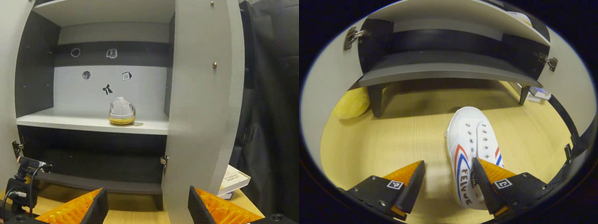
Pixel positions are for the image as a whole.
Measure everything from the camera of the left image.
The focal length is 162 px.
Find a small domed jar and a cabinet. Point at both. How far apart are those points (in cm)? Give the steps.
Small domed jar: pixel (122, 112), depth ≈ 39.5 cm
Cabinet: pixel (107, 8), depth ≈ 41.6 cm
Gap in the image plane ≈ 43.5 cm
Depth gap = 41.6 − 39.5 = 2.1 cm
Straight-line distance = √(gap in the image plane² + depth gap²) = √(43.5² + 2.1²) = 43.6 cm
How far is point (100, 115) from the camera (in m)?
0.52
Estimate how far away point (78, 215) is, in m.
0.09
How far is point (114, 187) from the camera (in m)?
0.41
